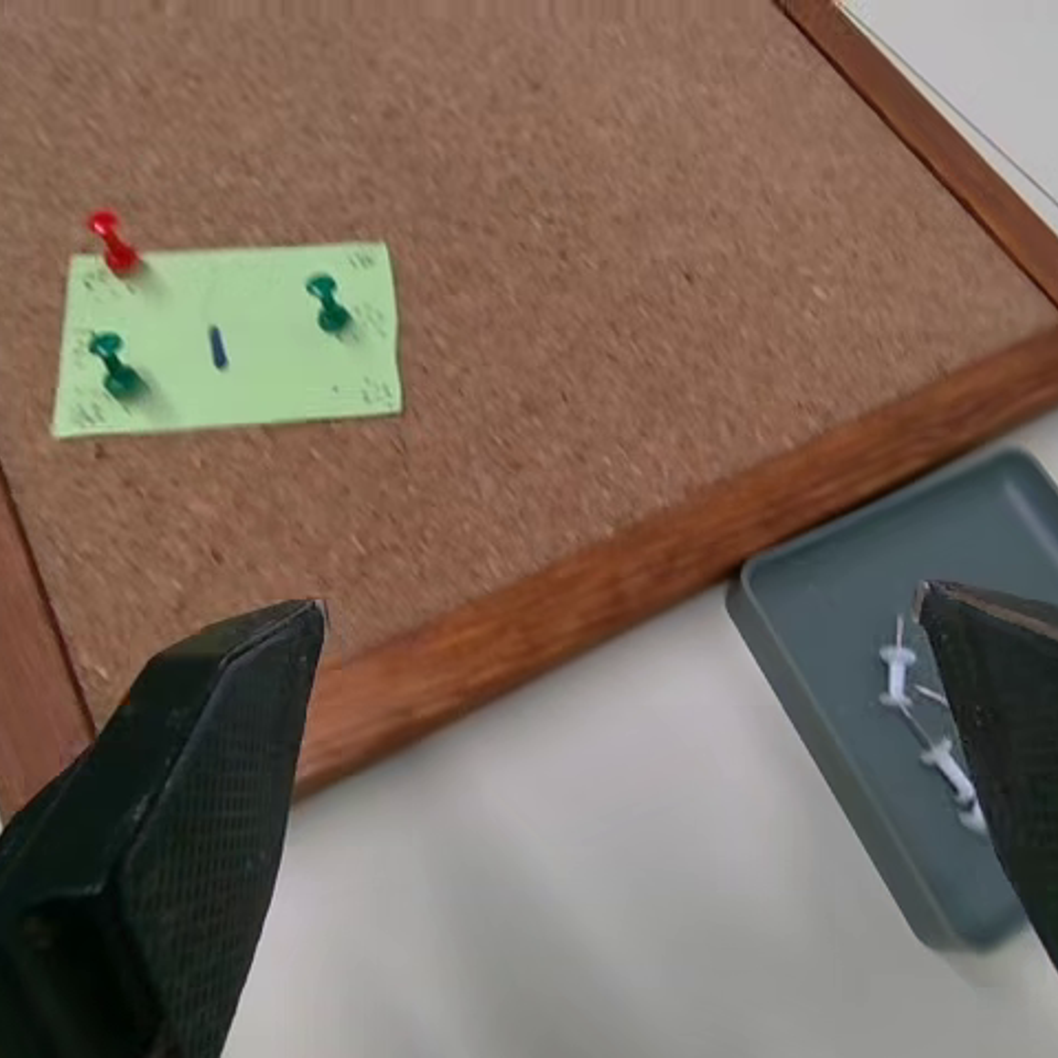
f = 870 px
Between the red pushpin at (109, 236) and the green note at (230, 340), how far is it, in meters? 0.035 meters
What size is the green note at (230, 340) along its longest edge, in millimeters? 76 millimeters
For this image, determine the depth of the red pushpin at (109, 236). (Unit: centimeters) 19.6 centimeters
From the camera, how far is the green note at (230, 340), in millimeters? 203 millimeters
